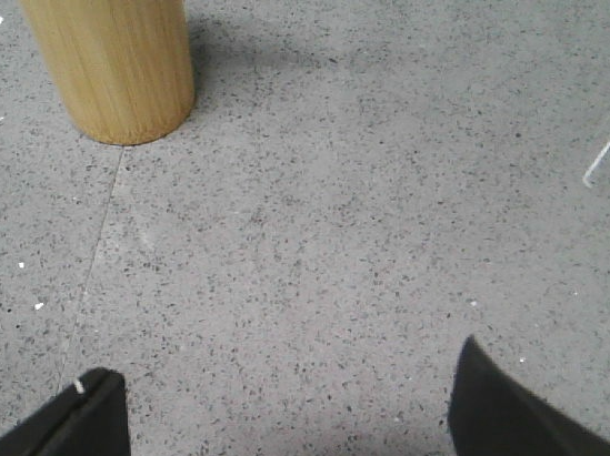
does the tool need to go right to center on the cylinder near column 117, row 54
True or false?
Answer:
False
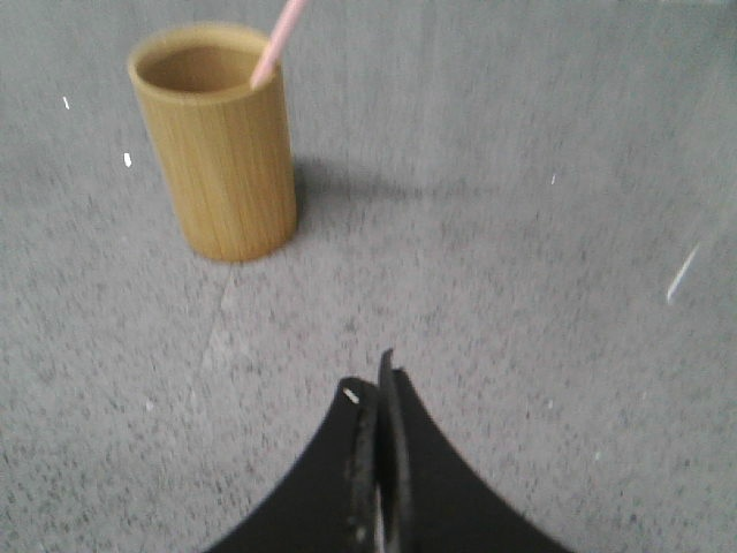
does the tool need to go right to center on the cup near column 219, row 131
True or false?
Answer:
False
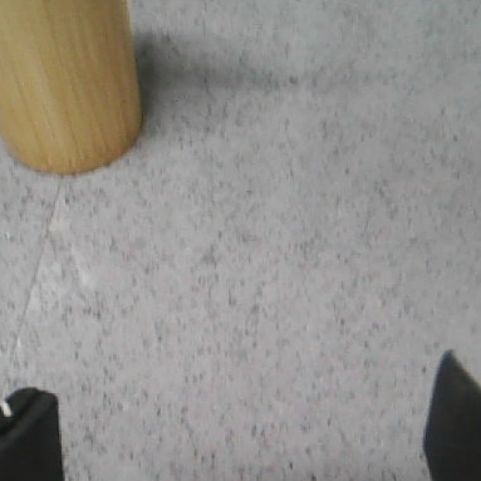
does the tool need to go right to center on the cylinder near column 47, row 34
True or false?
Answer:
False
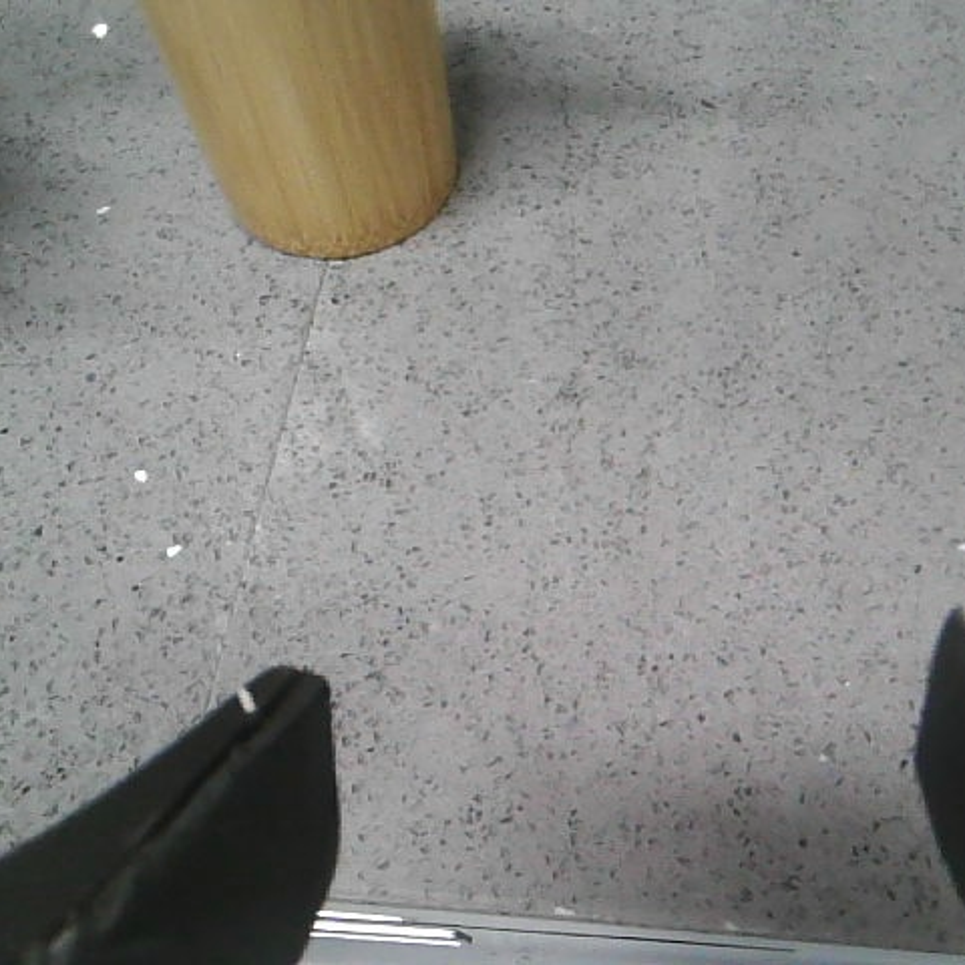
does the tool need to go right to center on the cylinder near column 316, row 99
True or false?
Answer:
False
